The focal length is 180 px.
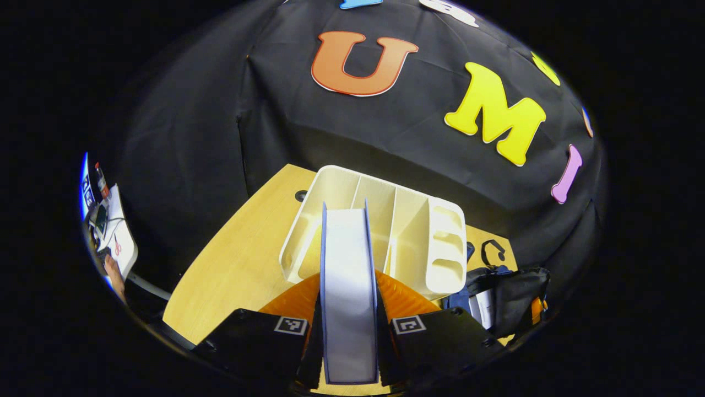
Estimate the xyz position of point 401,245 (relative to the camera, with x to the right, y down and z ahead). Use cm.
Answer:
(13.4, 13.4, 43.8)

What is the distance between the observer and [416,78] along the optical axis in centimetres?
34.3

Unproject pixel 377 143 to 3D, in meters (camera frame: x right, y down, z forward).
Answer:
(0.080, -0.201, 0.501)

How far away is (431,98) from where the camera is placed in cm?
37.3

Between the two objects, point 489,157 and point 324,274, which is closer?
point 324,274

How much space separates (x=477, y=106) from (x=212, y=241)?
0.831m

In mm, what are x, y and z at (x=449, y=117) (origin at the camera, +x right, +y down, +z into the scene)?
(285, -277, 394)

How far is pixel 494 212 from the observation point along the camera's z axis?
52.5cm

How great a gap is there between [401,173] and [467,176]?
0.765 ft

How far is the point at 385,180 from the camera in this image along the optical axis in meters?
0.580

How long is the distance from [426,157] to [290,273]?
1.692 feet

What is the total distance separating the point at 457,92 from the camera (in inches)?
13.07

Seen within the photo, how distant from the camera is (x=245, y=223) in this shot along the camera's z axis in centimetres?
39.1

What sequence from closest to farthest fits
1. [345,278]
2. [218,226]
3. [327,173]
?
[345,278], [327,173], [218,226]

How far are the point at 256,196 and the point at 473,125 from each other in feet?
2.309

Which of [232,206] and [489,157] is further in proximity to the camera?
[232,206]

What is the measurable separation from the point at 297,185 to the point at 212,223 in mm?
561

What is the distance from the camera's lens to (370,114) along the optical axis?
45.1 centimetres

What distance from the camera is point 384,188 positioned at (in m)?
0.364

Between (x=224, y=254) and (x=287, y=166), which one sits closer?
(x=224, y=254)

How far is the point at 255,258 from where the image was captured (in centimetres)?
33.1

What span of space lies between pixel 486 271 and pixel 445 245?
0.261 meters

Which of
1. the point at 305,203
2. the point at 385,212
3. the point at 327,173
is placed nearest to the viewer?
the point at 305,203
